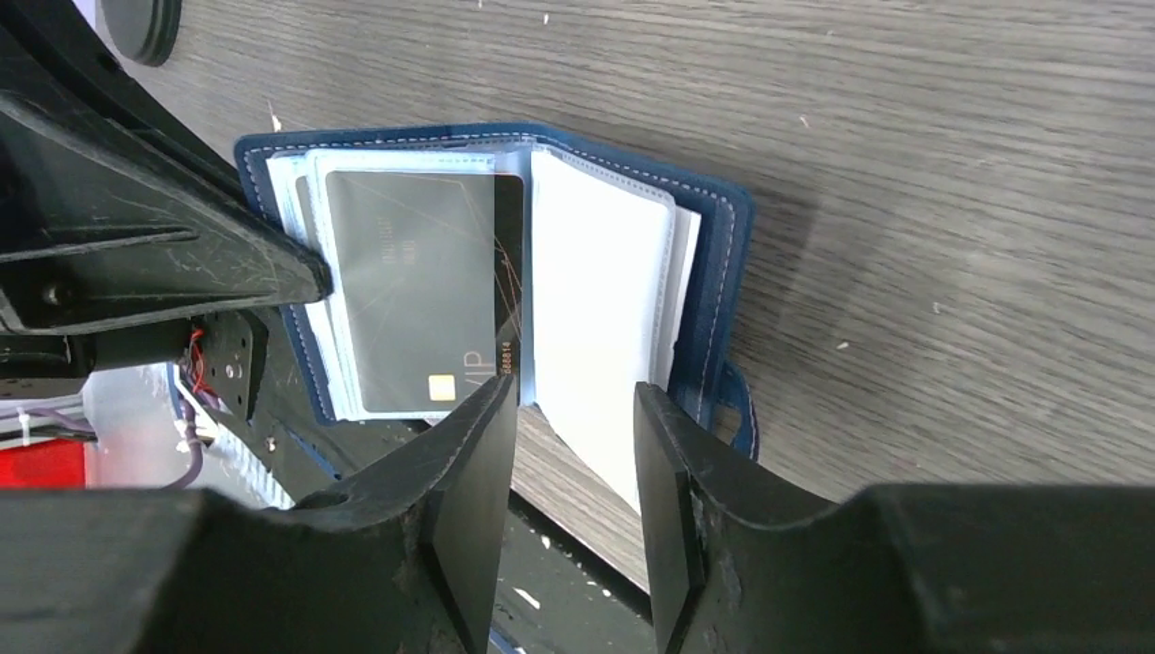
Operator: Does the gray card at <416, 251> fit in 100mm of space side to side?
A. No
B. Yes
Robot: B
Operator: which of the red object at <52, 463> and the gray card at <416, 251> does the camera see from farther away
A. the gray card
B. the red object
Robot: B
